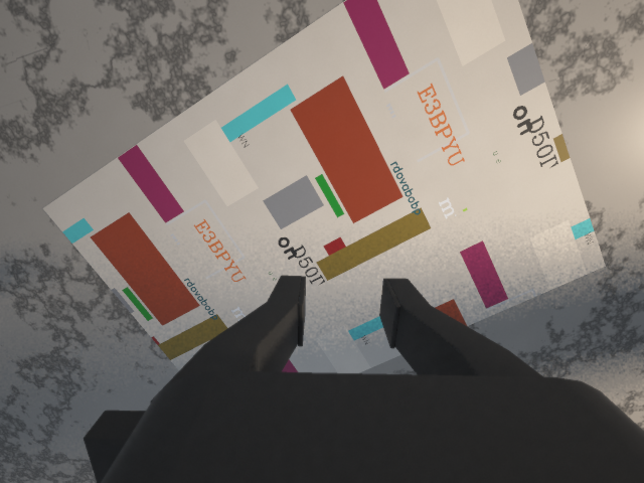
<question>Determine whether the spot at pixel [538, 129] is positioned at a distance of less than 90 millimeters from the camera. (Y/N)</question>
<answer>N</answer>
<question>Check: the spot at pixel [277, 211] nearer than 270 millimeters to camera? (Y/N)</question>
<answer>Y</answer>
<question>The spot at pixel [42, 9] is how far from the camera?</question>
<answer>~163 millimeters</answer>
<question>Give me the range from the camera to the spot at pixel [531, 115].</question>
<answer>~170 millimeters</answer>
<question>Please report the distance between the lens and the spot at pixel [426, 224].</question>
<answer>~191 millimeters</answer>
